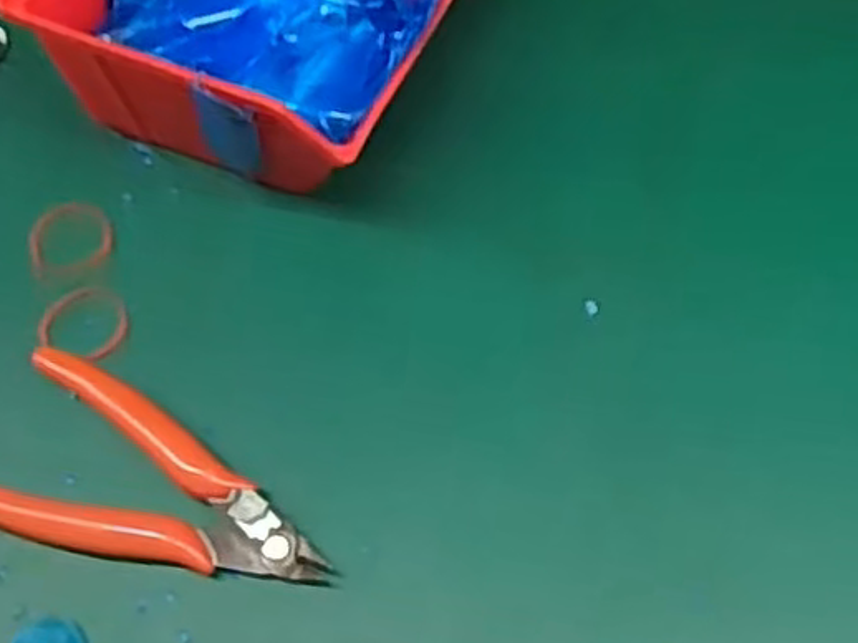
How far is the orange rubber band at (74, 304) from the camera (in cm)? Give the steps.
Edges: (37, 328), (130, 328)
Real size ≈ 3.2 cm
Size in pixels = 130 − 37 = 93 px
Focal length ≈ 1020 px
Depth = focal length × real size / size in pixels = 1020 × 3.2 / 93 = 35.1 cm
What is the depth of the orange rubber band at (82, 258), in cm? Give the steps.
Edges: (27, 241), (114, 241)
Real size ≈ 3.2 cm
Size in pixels = 114 − 27 = 87 px
Depth = focal length × real size / size in pixels = 1020 × 3.2 / 87 = 37.5 cm
